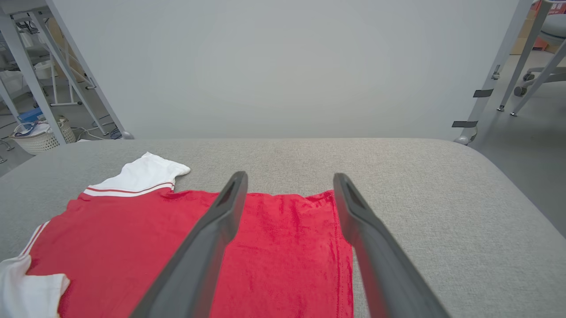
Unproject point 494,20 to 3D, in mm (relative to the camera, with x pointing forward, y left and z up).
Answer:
(447, -470, 306)

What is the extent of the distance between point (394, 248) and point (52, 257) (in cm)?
42.0

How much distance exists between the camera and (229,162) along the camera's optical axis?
16.14 inches

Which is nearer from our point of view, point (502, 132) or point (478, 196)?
point (478, 196)

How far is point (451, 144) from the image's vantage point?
44.4 centimetres

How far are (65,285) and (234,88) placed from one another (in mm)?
560

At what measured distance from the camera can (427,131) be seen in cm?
64.2

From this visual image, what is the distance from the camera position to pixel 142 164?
0.415m

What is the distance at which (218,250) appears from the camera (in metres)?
0.072

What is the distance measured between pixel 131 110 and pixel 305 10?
68.8 centimetres

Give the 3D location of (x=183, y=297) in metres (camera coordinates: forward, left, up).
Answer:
(0.054, 0.025, -0.035)

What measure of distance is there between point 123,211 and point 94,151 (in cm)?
28.8

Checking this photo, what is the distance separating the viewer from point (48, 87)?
2.220m

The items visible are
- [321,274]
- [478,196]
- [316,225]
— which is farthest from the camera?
[478,196]

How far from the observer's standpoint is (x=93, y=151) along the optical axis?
504 millimetres

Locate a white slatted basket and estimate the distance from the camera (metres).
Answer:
(41,137), 1.178 metres

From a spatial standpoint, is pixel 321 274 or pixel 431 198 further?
pixel 431 198

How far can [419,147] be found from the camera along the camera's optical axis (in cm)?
42.3
